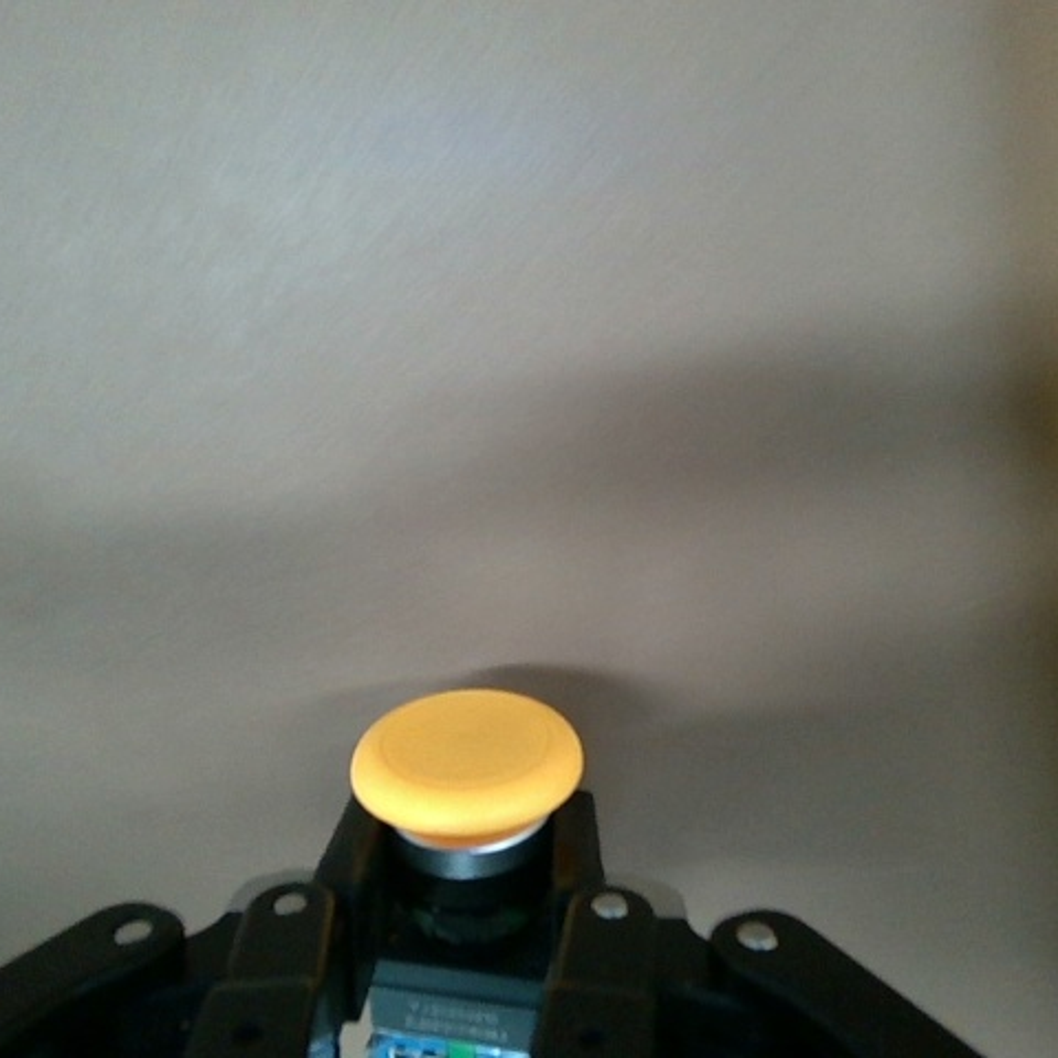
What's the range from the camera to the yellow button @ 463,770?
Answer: 14.0 cm
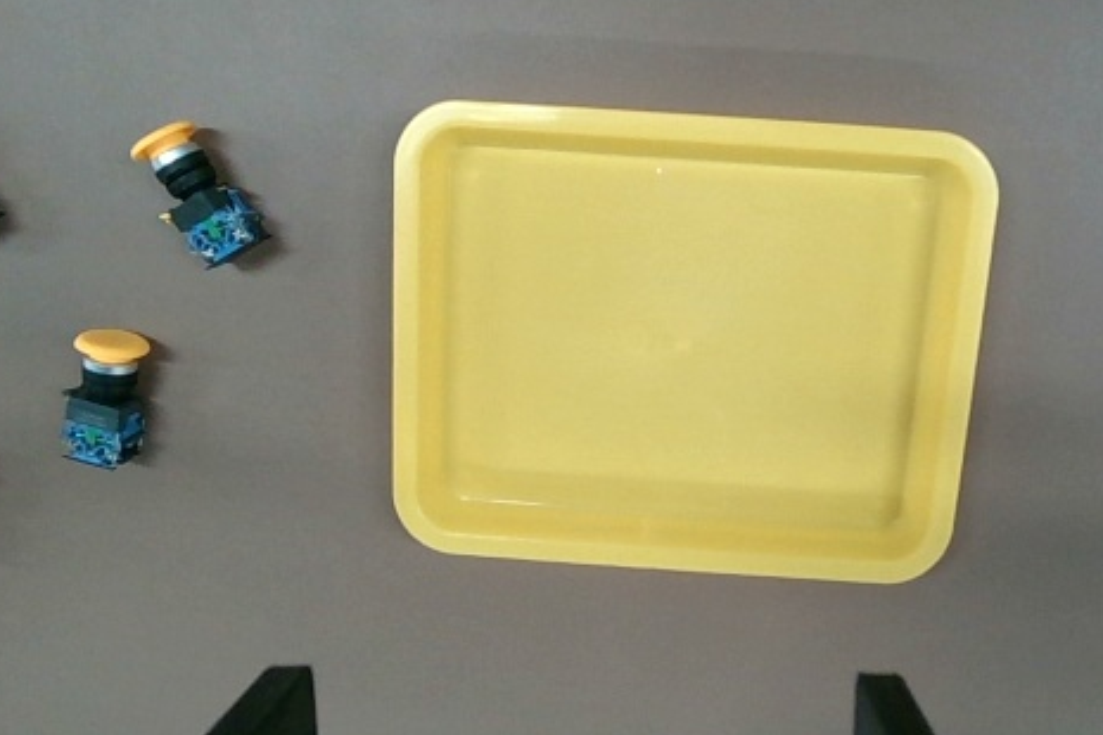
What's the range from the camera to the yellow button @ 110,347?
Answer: 53.3 cm
